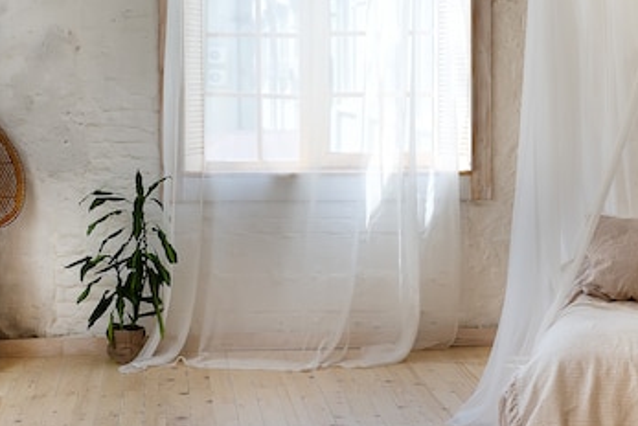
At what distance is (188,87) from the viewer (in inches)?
233

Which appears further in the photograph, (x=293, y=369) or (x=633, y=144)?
(x=293, y=369)

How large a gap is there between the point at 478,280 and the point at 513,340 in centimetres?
179

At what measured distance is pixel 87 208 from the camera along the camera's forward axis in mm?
6061

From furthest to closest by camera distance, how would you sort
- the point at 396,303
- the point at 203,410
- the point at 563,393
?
the point at 396,303
the point at 203,410
the point at 563,393

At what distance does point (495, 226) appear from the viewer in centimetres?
626

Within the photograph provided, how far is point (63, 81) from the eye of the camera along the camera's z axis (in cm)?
599

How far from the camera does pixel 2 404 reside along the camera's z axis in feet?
17.1

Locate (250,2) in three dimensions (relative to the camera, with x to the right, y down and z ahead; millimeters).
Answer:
(-307, -951, 5934)

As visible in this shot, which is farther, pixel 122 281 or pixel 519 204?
pixel 122 281

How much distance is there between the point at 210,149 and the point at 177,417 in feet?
4.78

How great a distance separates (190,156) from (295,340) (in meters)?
0.97

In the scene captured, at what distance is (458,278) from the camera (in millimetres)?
6160

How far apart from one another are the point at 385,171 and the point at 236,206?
27.7 inches

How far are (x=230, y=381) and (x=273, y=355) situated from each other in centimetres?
43

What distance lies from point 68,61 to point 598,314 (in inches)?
113

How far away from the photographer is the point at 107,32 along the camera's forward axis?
599 centimetres

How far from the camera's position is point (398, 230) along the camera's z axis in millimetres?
6043

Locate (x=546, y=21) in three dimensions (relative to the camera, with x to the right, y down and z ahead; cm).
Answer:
(74, -63, 426)

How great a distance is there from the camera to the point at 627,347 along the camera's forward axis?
155 inches

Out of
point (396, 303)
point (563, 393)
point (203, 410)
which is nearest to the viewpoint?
point (563, 393)

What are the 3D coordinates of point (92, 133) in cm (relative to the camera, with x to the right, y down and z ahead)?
(-103, -36, 603)

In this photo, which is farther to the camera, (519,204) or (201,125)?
(201,125)
